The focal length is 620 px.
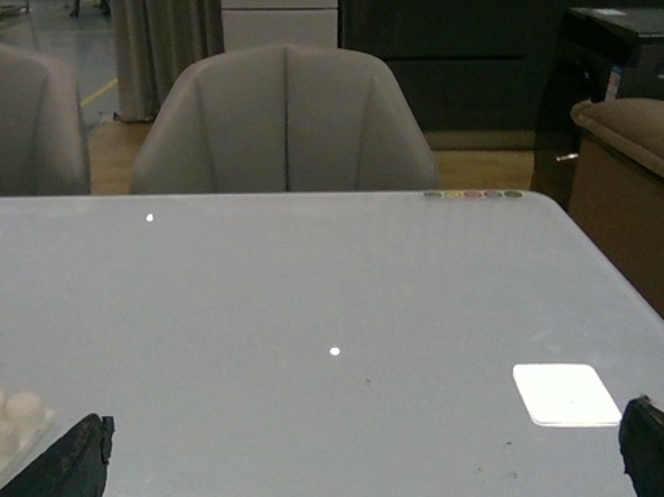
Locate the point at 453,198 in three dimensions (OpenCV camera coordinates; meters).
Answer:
(0.172, -0.071, 0.905)

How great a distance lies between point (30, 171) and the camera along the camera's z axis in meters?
0.948

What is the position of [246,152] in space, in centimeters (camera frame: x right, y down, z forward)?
(-13.6, -15.1, 98.4)

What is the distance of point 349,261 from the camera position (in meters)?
0.727

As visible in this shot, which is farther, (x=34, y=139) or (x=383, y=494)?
(x=34, y=139)

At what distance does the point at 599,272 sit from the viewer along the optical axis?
715 millimetres

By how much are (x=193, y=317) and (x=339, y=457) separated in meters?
0.234

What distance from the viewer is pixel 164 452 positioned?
0.442 m

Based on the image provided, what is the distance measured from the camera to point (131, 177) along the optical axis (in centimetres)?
91.9

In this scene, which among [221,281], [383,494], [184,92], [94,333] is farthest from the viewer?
[184,92]

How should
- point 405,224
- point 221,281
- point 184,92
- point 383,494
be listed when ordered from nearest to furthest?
1. point 383,494
2. point 221,281
3. point 405,224
4. point 184,92

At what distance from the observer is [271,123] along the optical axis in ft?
3.236

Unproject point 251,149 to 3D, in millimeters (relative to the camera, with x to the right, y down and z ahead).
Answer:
(-129, -156, 984)

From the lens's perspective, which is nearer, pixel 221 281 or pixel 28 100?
pixel 221 281

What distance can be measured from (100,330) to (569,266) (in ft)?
1.703

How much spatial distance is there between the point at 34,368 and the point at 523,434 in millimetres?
414

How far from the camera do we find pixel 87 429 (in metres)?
0.090

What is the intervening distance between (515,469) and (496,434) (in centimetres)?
3.8

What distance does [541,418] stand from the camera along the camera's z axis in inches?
19.42

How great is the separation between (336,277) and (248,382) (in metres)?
0.204

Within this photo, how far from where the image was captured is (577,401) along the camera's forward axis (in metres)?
0.515

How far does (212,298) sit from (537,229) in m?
0.432
